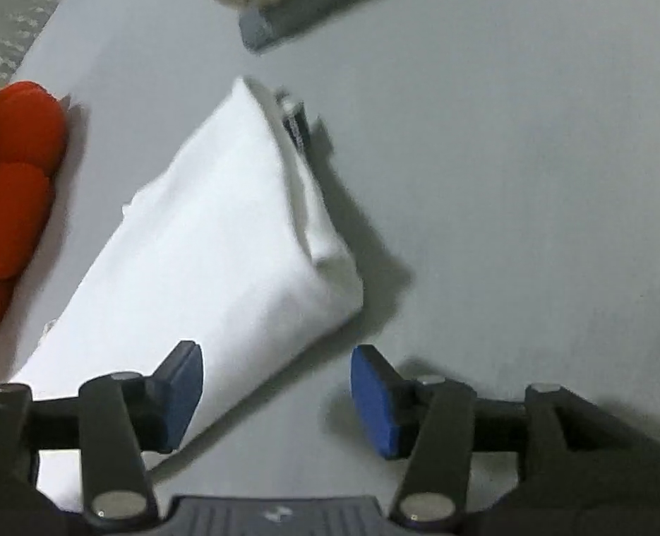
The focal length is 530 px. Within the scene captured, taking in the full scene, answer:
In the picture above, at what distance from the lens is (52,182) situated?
49.6 cm

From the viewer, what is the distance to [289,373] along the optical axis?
0.650ft

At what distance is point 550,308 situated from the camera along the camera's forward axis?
14.1 centimetres

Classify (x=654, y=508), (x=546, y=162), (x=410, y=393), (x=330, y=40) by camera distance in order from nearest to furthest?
(x=654, y=508)
(x=410, y=393)
(x=546, y=162)
(x=330, y=40)

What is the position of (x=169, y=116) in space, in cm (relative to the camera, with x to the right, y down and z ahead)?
(-11.3, -10.6, 35.0)

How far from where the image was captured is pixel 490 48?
183 mm

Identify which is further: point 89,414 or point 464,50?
point 464,50

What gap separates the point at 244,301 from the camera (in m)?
0.161

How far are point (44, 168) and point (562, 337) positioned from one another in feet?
1.566

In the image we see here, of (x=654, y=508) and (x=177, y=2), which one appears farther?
(x=177, y=2)

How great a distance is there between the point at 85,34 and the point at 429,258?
710 millimetres

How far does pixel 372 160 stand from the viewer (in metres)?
0.206

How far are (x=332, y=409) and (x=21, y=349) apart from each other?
356mm

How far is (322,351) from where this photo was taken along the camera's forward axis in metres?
0.191

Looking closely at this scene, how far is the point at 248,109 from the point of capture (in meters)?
0.196

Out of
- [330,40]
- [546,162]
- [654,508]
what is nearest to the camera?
[654,508]

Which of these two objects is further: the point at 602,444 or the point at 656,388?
the point at 656,388

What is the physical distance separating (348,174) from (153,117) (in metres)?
0.220

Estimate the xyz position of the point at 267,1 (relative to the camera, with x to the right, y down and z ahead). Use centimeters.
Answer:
(-3.3, -15.1, 27.1)

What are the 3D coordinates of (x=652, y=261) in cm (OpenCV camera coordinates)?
(8.8, 0.0, 12.4)

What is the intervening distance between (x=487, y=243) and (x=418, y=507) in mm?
114

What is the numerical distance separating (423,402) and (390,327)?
8.0 cm

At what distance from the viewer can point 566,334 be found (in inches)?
5.34
